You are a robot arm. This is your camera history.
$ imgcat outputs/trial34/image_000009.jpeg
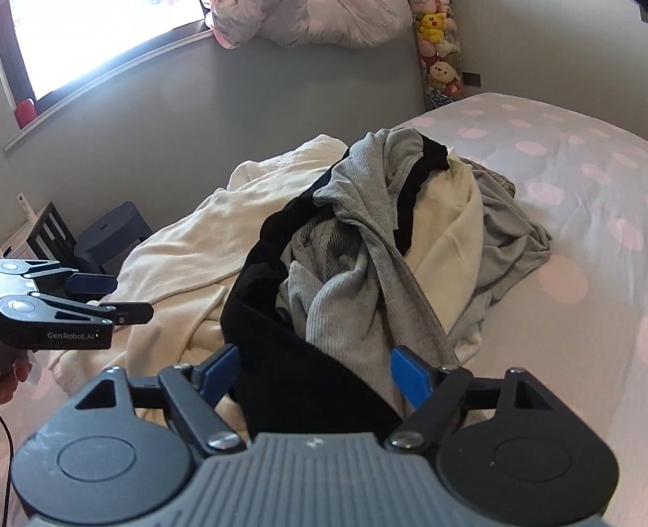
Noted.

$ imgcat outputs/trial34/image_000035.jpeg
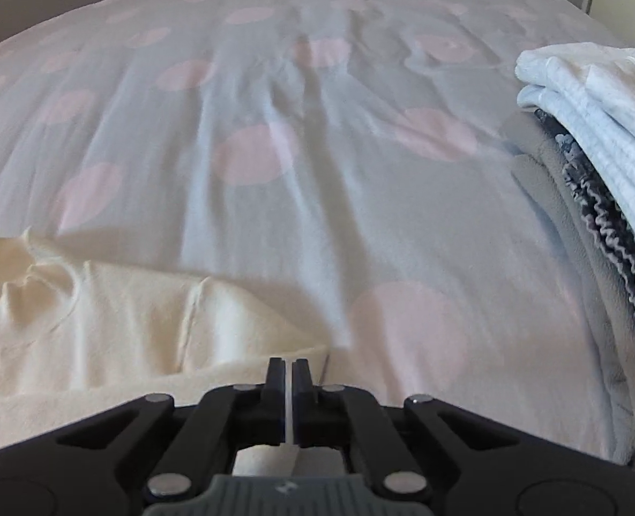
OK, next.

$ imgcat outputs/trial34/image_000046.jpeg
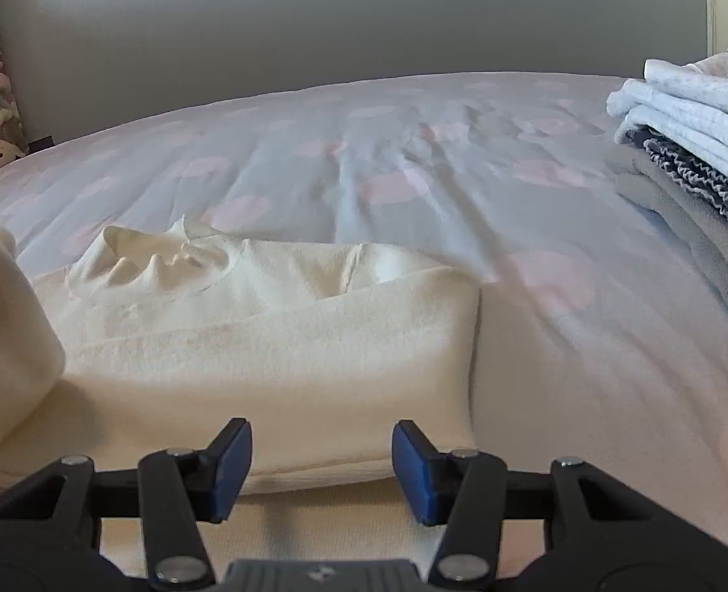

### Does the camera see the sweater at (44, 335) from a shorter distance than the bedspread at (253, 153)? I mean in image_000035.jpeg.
yes

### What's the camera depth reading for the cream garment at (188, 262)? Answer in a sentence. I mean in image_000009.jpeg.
The distance between the lens and the cream garment at (188, 262) is 298 millimeters.

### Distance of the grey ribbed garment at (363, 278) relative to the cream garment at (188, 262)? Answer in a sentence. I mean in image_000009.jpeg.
Going straight from the cream garment at (188, 262) to the grey ribbed garment at (363, 278) covers 185 millimeters.

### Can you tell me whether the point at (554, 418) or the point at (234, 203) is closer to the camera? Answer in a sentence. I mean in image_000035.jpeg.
Depth-wise, of the point at (554, 418) and the point at (234, 203), the nearer is the point at (554, 418).

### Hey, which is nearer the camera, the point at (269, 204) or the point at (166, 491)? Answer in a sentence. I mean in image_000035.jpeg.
Checking the point at (269, 204) against the point at (166, 491), the one with less depth is the point at (166, 491).

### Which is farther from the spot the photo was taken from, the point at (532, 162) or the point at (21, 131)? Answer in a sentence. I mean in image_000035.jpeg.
Ranking the point at (532, 162) and the point at (21, 131) by depth, the farther comes out as the point at (21, 131).

